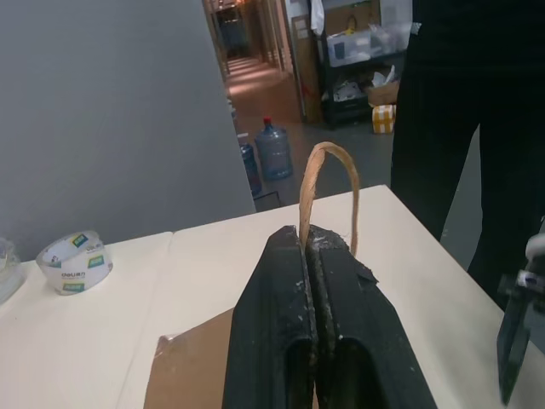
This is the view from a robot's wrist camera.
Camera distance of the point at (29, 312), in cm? Its depth is about 47.5 cm.
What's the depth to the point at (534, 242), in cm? The point at (534, 242) sits about 21.9 cm away.
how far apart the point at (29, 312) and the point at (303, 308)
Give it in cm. ~56.1 cm
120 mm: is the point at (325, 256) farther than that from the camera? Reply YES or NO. NO
